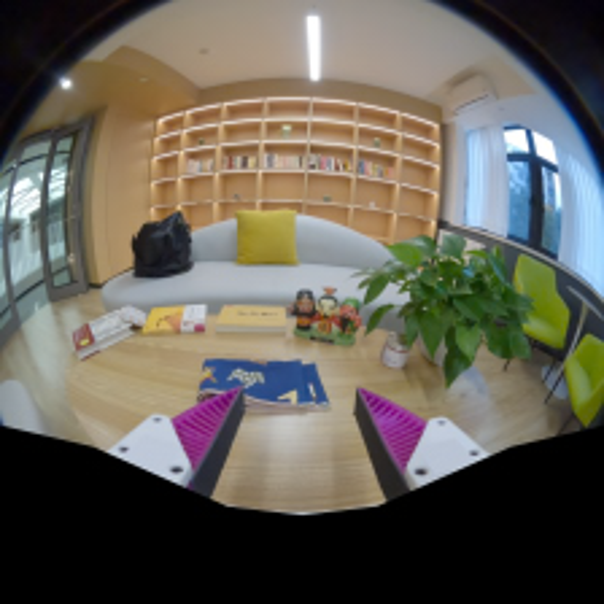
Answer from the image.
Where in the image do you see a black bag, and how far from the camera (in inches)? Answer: (163, 246), 42.7 inches
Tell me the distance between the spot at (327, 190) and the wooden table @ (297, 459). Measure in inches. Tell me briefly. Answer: 116.2 inches
